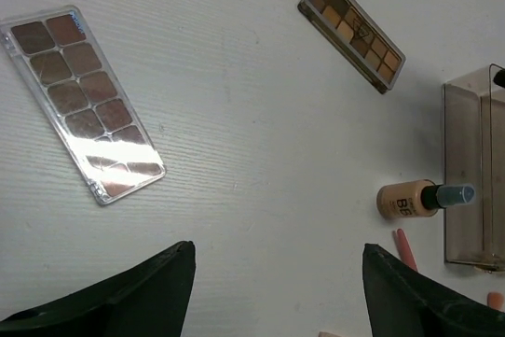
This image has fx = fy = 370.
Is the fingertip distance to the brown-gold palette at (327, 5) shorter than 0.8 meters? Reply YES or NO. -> YES
